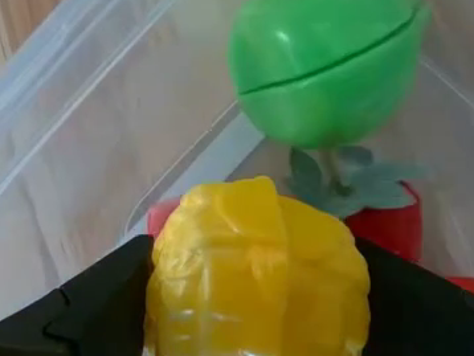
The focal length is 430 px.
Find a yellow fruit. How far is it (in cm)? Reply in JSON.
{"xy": [260, 297], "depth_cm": 7.6}
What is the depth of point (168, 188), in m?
0.150
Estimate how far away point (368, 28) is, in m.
0.098
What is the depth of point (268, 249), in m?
0.077
